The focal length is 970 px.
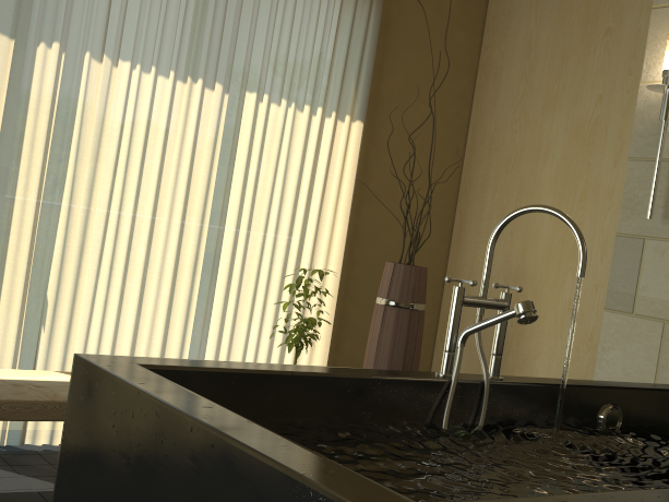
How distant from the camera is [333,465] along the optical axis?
1303 millimetres

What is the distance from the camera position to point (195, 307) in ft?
14.4

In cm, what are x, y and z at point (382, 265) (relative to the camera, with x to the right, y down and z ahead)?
(25, 8, 496)

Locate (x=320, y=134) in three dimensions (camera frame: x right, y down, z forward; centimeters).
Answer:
(-7, -55, 463)

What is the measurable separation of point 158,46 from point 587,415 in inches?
97.7

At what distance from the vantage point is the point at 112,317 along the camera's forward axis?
4.18 m

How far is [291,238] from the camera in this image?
15.1ft

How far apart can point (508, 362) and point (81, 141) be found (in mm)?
2244

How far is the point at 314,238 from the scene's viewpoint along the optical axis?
469 cm

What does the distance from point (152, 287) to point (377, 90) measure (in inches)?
59.3

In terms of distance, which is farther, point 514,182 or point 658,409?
point 514,182

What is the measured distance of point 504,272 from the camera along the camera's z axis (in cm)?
483

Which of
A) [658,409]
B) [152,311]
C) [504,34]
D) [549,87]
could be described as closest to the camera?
[658,409]

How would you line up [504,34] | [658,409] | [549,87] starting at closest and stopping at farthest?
[658,409]
[549,87]
[504,34]

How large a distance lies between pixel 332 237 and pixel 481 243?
0.82 metres

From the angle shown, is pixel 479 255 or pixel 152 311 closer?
pixel 152 311

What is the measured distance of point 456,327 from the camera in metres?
2.39

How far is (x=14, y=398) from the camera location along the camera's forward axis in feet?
10.1

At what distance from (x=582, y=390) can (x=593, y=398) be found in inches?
2.2

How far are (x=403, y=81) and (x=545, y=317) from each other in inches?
54.9

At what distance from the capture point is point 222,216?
439 centimetres

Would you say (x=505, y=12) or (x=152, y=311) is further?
(x=505, y=12)

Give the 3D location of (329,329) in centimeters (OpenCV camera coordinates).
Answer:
(-2, 38, 478)
